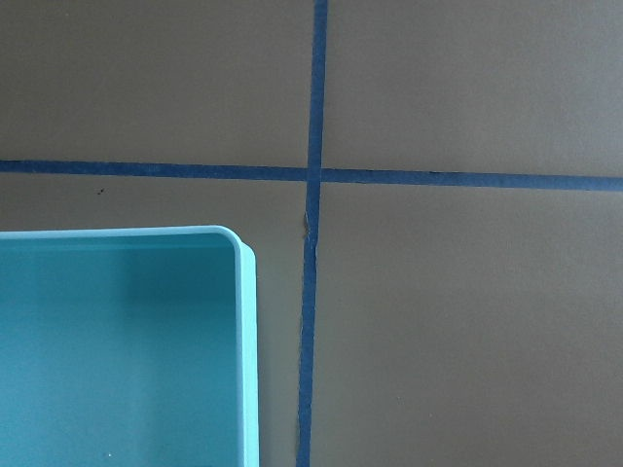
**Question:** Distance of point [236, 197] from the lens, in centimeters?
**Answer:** 34.1 cm

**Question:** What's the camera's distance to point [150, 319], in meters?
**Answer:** 0.338 m

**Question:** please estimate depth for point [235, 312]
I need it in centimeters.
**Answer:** 33.7 cm

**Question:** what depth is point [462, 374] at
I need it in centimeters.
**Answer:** 33.3 cm

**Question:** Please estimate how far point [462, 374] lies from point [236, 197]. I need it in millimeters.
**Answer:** 215 mm

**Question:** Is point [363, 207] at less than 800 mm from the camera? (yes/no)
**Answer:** yes

